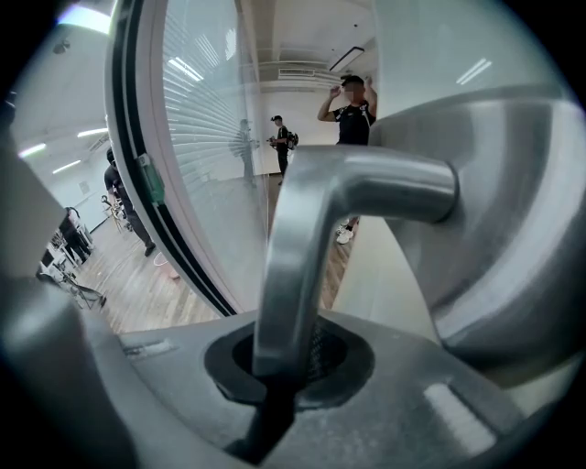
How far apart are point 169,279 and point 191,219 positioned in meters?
1.538

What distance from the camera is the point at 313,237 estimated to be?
56 mm

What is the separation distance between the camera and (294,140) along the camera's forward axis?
114.77 inches

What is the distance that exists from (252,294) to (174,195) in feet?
2.350

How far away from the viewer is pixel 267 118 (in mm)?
3306

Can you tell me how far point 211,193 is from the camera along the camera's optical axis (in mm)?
392

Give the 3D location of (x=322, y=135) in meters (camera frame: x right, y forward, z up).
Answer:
(0.831, 3.600, 2.990)

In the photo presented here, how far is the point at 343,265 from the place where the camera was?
133.8cm

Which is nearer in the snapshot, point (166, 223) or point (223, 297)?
point (166, 223)

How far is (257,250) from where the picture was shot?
1201mm

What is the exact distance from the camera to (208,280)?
10.94 inches

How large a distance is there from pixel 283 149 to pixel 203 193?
3320 millimetres

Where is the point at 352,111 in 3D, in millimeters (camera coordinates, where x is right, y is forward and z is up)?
(539, 999, 1167)

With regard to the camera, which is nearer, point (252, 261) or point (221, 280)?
point (221, 280)

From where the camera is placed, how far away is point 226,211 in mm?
531

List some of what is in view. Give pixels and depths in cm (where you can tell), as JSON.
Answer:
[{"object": "lock plate", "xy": [498, 238]}, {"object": "handle", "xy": [302, 228], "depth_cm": 5.6}]

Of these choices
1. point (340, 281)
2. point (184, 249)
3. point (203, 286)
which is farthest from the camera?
point (340, 281)

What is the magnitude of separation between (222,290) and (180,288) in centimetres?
124.1
